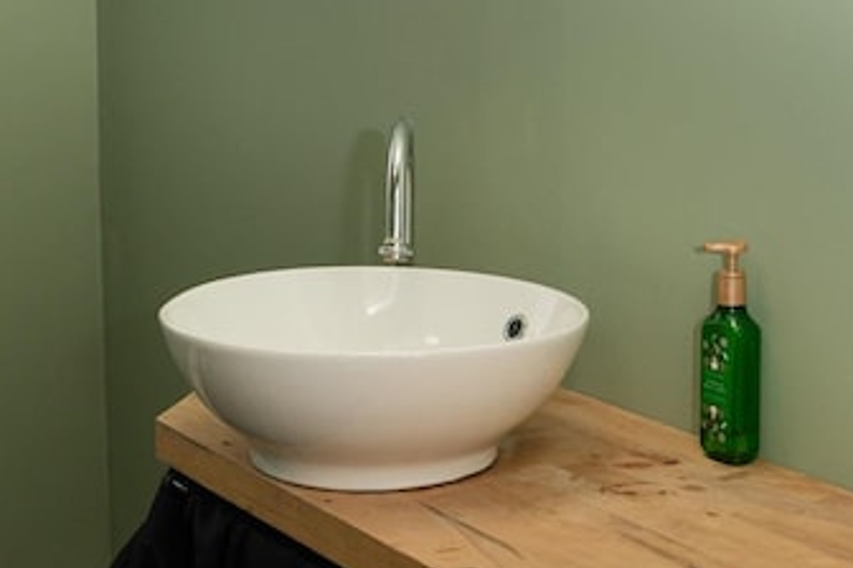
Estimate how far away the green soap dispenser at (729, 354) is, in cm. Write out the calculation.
Edge pixels: (730, 240), (729, 466)
True size ≈ 22.2 cm
Apparent size = √((730 − 729)² + (466 − 240)²) = 226 px
Focal length ≈ 2120 px
Distance = focal length × true size ÷ apparent size = 2120 × 22.2 ÷ 226 = 208.2 cm
